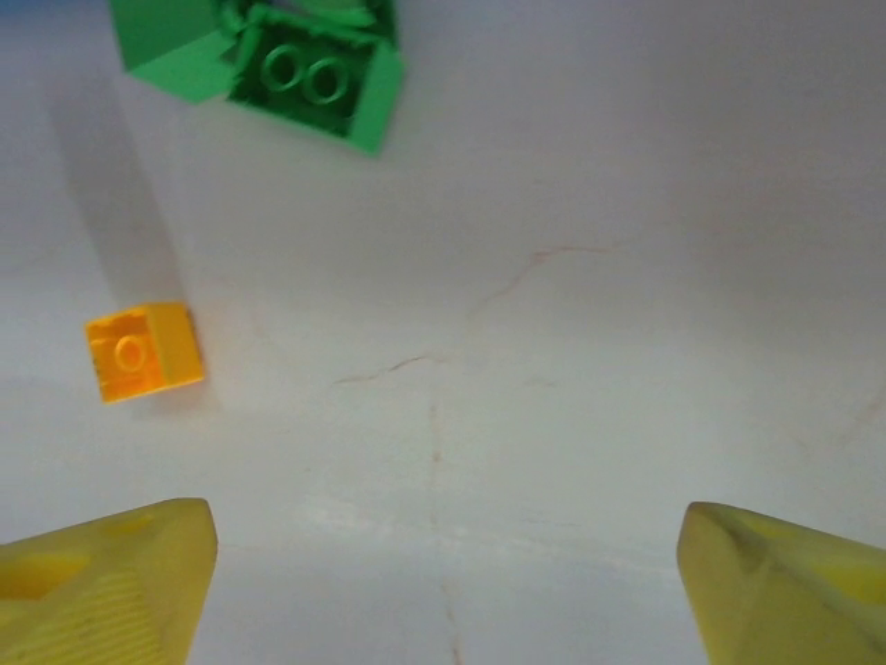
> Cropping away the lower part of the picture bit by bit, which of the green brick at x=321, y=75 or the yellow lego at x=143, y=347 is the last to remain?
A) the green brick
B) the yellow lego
A)
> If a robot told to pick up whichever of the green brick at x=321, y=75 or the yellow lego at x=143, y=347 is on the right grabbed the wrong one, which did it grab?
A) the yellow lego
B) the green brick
A)
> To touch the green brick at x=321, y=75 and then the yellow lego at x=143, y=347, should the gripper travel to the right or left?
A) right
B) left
B)
